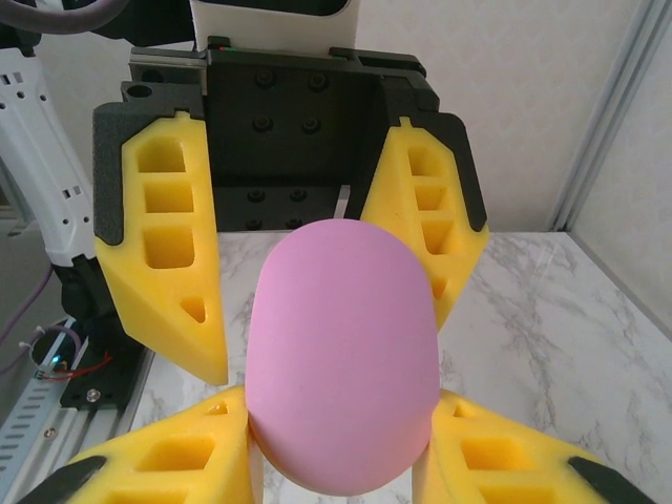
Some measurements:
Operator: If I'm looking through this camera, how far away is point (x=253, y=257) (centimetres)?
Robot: 68.0 cm
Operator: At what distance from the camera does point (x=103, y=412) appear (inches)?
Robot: 17.6 in
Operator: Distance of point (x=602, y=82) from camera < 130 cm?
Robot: yes
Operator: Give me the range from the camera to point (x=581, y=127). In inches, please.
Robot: 29.2 in
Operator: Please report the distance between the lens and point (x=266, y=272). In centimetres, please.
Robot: 9.2 cm
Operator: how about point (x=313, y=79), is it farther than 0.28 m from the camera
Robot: no
